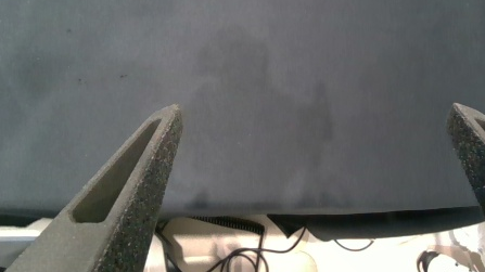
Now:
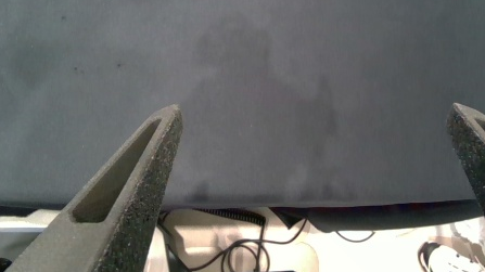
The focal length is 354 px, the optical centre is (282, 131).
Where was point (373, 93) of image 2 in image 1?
[369, 103]
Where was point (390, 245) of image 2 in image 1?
[388, 254]
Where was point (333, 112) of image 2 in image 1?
[330, 121]
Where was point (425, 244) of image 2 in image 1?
[424, 253]
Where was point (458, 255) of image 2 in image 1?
[457, 264]
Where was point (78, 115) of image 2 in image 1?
[82, 125]
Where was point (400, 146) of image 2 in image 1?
[396, 155]
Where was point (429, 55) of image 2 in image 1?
[422, 66]
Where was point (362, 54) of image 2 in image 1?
[358, 65]
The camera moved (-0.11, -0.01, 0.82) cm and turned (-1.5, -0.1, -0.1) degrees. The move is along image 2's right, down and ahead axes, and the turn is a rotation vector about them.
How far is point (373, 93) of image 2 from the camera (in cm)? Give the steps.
Match in image 1: (369, 103)
Lens distortion: small
With the camera's turn undone = (369, 103) rotated by (1.5, 0.1, 0.1) degrees = (370, 94)
Parallax in x = 370 − 373 = -3 px, too small to triangulate
Depth by eye ≈ 32.4 cm
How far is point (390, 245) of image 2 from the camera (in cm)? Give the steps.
Match in image 1: (388, 254)
Lens distortion: small
With the camera's turn undone = (388, 254) rotated by (1.5, 0.1, 0.1) degrees = (388, 244)
Parallax in x = 388 − 390 = -2 px, too small to triangulate
Depth by eye ≈ 111.9 cm
